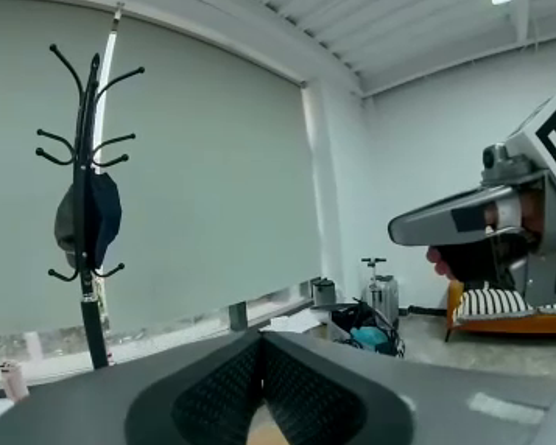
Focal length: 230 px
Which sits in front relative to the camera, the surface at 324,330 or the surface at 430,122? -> the surface at 324,330
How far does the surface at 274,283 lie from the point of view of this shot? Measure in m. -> 1.70 meters
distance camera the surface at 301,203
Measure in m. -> 1.99 meters
